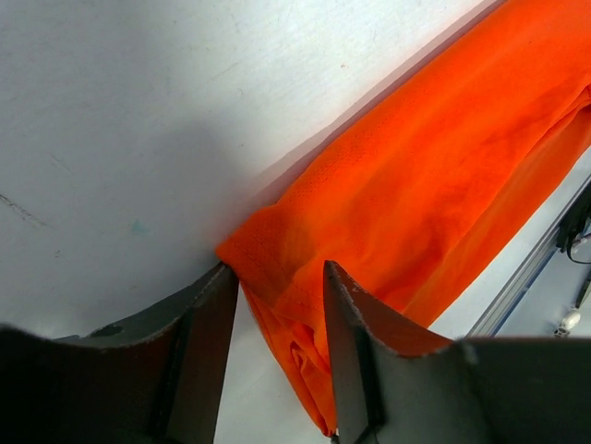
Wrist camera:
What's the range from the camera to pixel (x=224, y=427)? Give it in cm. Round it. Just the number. 19
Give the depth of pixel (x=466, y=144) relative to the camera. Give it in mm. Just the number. 230
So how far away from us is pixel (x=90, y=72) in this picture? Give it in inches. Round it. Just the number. 4
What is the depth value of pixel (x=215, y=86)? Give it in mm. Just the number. 119
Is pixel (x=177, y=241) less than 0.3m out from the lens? Yes.
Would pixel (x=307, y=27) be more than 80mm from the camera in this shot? Yes.
